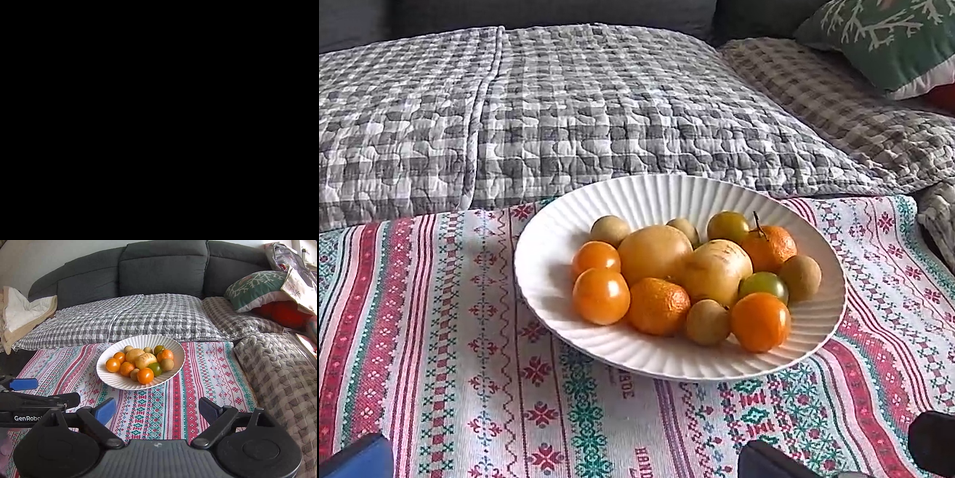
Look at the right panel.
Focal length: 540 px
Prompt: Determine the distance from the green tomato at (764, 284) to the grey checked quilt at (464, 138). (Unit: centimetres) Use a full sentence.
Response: The distance separating the green tomato at (764, 284) and the grey checked quilt at (464, 138) is roughly 28.0 cm.

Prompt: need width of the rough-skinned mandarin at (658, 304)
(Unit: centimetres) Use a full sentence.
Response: The span of the rough-skinned mandarin at (658, 304) from edge to edge is 3.4 cm.

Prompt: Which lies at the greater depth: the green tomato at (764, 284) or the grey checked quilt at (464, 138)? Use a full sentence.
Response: Comparing how far the green tomato at (764, 284) and the grey checked quilt at (464, 138) are from the camera, the farther is the grey checked quilt.

